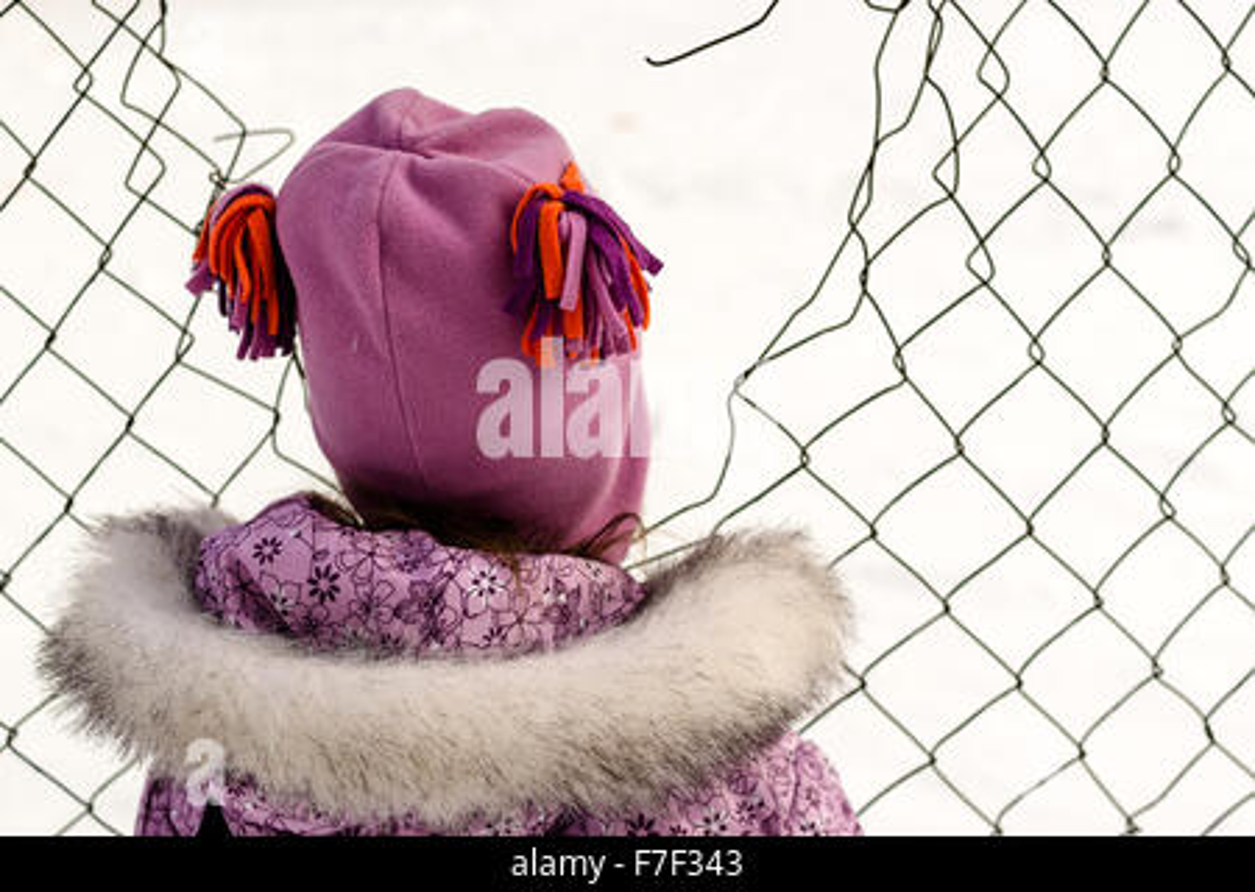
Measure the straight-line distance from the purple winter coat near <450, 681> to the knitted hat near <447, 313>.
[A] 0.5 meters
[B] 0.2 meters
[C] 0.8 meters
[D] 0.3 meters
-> [B] 0.2 meters
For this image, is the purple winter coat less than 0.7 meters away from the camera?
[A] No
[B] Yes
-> [A] No
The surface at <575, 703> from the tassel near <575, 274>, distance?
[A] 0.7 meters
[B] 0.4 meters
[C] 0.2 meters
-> [C] 0.2 meters
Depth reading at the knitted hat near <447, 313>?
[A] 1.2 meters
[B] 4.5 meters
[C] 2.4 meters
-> [A] 1.2 meters
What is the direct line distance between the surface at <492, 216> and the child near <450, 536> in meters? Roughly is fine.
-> 0.2 meters
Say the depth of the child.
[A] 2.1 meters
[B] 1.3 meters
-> [B] 1.3 meters
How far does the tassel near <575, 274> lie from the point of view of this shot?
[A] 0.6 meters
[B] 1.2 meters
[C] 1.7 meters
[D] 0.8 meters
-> [B] 1.2 meters
